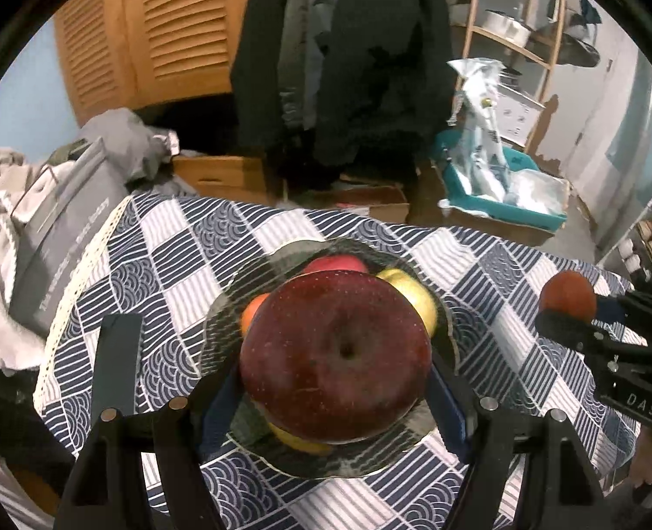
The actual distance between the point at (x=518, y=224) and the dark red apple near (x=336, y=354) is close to 0.611 metres.
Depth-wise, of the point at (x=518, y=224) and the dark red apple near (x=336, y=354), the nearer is the dark red apple near (x=336, y=354).
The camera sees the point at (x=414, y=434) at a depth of 0.214 metres.
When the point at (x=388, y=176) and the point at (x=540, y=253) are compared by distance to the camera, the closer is the point at (x=540, y=253).
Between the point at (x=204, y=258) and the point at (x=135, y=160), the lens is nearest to the point at (x=204, y=258).
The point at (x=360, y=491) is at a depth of 0.181 metres.
